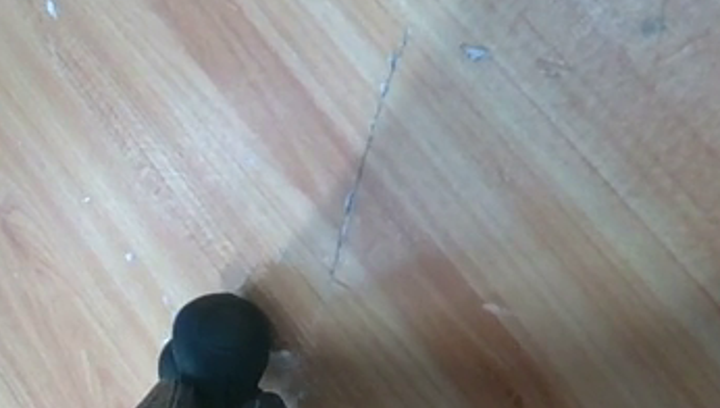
Which is further into the scene, the surface at <329, 138> or the surface at <28, 188>?
a. the surface at <329, 138>
b. the surface at <28, 188>
b. the surface at <28, 188>
Which is further into the scene, the surface at <333, 288> or the surface at <567, 142>?
a. the surface at <567, 142>
b. the surface at <333, 288>
b. the surface at <333, 288>
Give the depth of the surface at <221, 121> relative to the camera.
a. 23.5 cm
b. 13.7 cm
c. 40.3 cm
b. 13.7 cm
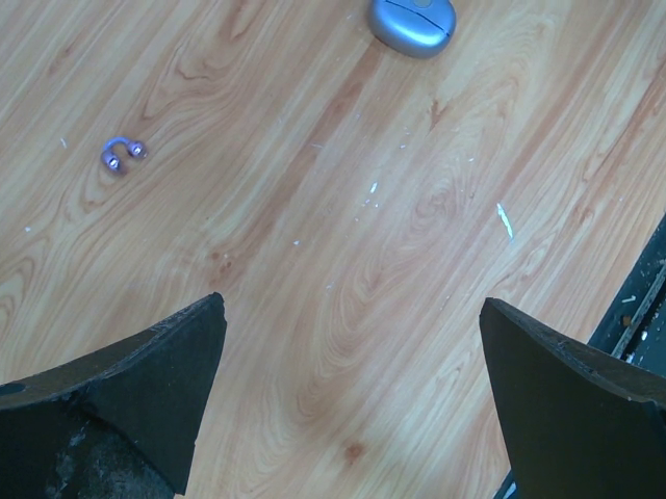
Which is further into the scene, the surface at <638, 316> or the surface at <633, 432>?
a. the surface at <633, 432>
b. the surface at <638, 316>
b. the surface at <638, 316>
Which is further into the scene, the surface at <271, 260> or the surface at <660, 397>?
a. the surface at <660, 397>
b. the surface at <271, 260>
b. the surface at <271, 260>
Give the depth of the surface at <540, 396> relative to the camera.
a. 2.5 cm
b. 1.3 cm
c. 5.0 cm
d. 10.0 cm
d. 10.0 cm
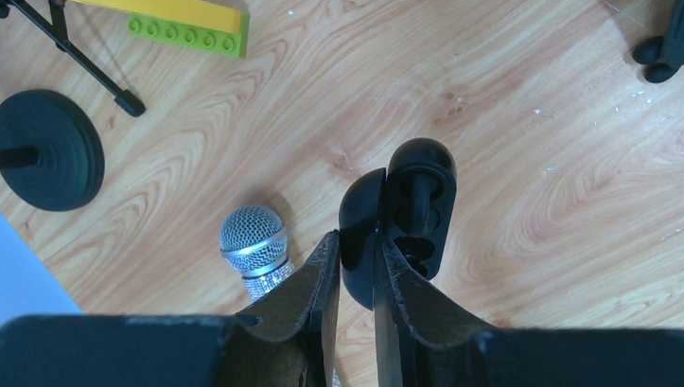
Which is further into the scene, the surface at <437, 83> or the surface at <53, 74>?
a. the surface at <53, 74>
b. the surface at <437, 83>
a. the surface at <53, 74>
Which is further into the scene, the surface at <401, 283> or the surface at <676, 154>?
a. the surface at <401, 283>
b. the surface at <676, 154>
b. the surface at <676, 154>
Give the depth of the surface at <630, 17> relative to the camera.
a. 11.5 cm
b. 23.6 cm
b. 23.6 cm
